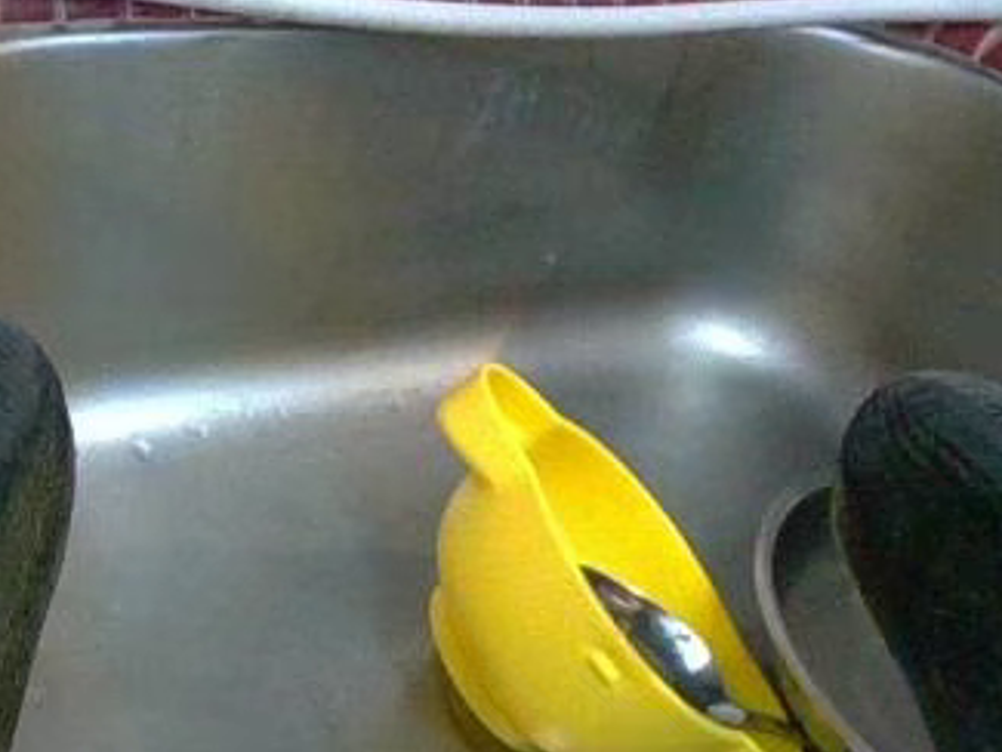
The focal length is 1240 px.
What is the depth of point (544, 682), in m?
0.335
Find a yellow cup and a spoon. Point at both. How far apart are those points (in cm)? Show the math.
Yellow cup: pixel (541, 664), depth ≈ 33.4 cm
Spoon: pixel (670, 648), depth ≈ 36.2 cm
Offset across the image ≈ 4.2 cm
Depth offset = 36.2 − 33.4 = 2.8 cm
Straight-line distance = √(offset across the image² + depth offset²) = √(4.2² + 2.8²) = 5.0 cm
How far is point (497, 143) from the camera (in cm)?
44.5
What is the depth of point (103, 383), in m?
0.425
